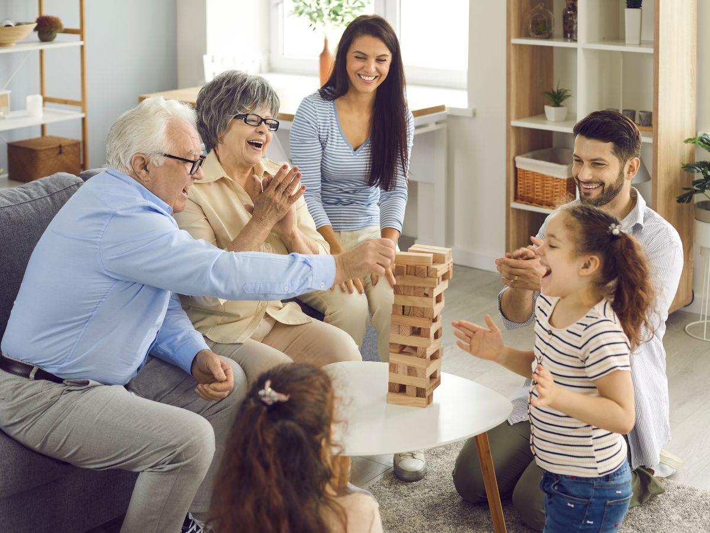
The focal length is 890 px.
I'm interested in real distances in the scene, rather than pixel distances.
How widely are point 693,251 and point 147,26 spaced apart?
3.21 meters

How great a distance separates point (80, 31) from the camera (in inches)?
175

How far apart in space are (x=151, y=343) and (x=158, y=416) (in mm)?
223

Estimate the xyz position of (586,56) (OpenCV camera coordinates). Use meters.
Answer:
(0.93, -0.84, 3.55)

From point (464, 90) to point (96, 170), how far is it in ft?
8.27

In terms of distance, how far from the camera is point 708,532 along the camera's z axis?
2152mm

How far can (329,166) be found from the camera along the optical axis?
9.27ft

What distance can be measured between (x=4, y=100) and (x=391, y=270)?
252cm

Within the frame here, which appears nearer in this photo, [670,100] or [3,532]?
[3,532]

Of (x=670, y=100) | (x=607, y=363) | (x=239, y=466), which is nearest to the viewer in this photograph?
(x=239, y=466)

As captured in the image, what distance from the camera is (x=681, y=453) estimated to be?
2.55 m

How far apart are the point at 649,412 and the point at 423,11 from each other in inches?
120

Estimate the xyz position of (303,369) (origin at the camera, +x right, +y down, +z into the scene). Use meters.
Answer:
(-0.07, 0.14, 1.23)

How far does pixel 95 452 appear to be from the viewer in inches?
70.6

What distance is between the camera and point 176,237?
1.85 meters

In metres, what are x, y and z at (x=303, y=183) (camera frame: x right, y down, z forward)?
(-0.16, -0.26, 2.81)

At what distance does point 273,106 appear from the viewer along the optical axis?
2369mm

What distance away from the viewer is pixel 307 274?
1892 millimetres

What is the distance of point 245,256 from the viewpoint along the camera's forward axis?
6.17 feet

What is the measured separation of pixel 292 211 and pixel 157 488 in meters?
0.84

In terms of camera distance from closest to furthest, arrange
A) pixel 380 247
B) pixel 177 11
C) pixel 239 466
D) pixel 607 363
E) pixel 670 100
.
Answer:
pixel 239 466, pixel 607 363, pixel 380 247, pixel 670 100, pixel 177 11

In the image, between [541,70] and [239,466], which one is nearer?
[239,466]
